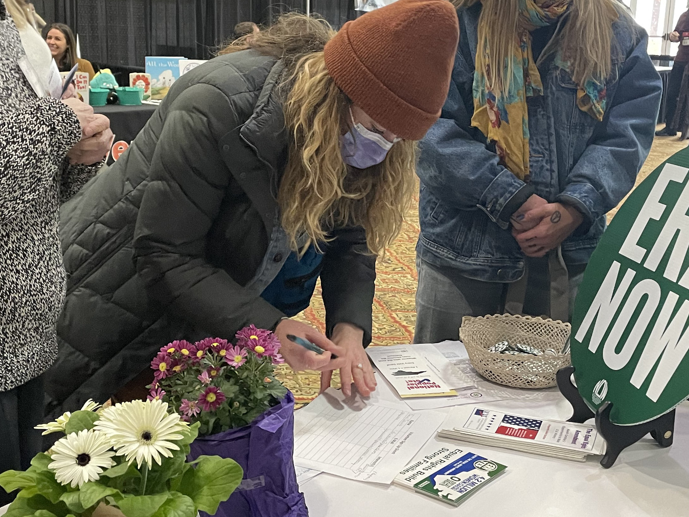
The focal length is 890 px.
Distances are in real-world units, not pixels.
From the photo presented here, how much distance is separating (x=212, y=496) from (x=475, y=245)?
1.06 meters

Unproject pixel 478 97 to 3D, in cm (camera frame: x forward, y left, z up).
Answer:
(176, -27, 32)

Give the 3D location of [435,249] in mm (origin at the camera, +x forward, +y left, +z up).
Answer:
(1851, -189, 20)

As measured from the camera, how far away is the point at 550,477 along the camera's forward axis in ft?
3.96

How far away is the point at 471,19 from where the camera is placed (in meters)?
1.81

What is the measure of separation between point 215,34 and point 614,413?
8.93 m

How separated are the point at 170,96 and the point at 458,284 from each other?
0.75m

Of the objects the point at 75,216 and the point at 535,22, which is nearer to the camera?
the point at 75,216

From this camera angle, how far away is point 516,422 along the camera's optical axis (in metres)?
1.34

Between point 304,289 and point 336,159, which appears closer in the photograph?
point 336,159

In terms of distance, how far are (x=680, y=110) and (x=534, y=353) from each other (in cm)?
986

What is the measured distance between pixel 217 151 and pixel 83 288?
0.34m

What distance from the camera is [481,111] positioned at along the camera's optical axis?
1.76 m

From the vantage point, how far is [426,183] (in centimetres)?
185

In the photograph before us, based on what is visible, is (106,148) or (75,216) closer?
(106,148)

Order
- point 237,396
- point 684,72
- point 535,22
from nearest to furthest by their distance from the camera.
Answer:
point 237,396
point 535,22
point 684,72

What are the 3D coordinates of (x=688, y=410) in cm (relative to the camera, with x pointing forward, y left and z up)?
(142, -54, -24)

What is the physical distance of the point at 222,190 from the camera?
51.9 inches

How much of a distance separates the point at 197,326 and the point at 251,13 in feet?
29.7

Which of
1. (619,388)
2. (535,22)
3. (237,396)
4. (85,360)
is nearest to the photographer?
(237,396)

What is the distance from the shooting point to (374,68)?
1.23 metres

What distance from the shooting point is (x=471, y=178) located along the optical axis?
1.73m

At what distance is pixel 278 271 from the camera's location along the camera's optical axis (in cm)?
149
